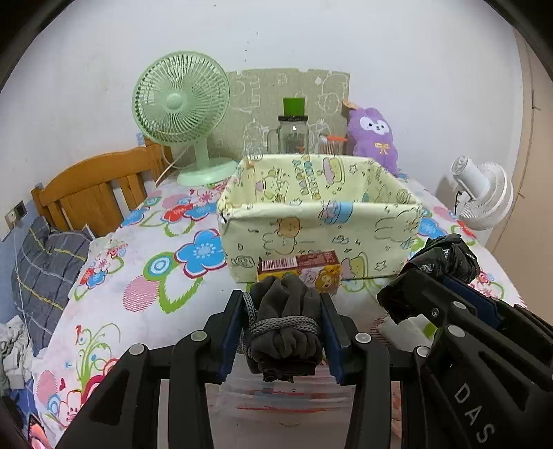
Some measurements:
**Question:** Could you estimate how far the point at [333, 163] is from the camera?
**Answer:** 28.6 cm

**Question:** Need the camera-distance difference: the point at [401, 278] minus the grey cloth roll at [283, 332].
**Answer:** 2.1 cm

**Question:** Can you tell how much farther the camera is from the point at [196, 135] than from the point at [293, 293]?
**Answer:** 27.8 cm

**Question:** Can you tell if the point at [406, 160] is more than 40 cm away from the camera?
**Answer:** yes

